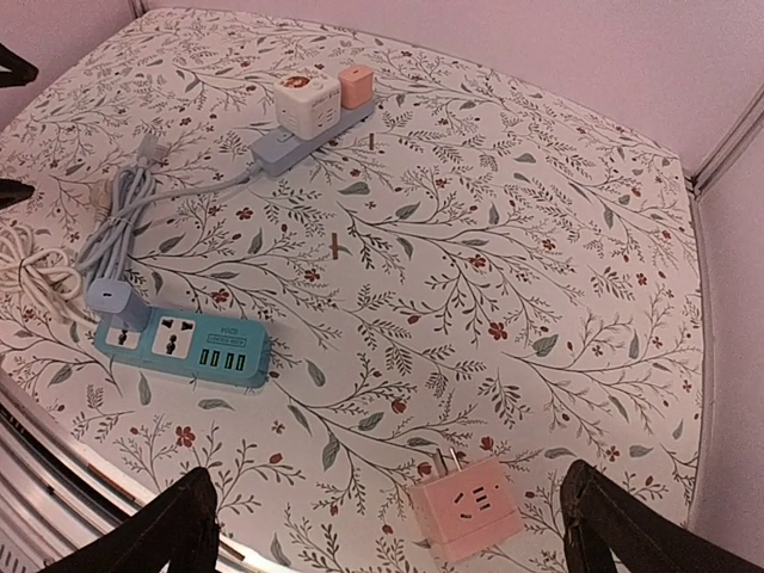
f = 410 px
(1) The pink plug located at column 466, row 510 stays where it is. Does the teal power strip located at column 216, row 349 need to be moved left or right to reach it?
Solution: Right.
(2) Down or up in the picture: which way must the teal power strip located at column 216, row 349 go to end up at the pink plug located at column 466, row 510?
Solution: Down.
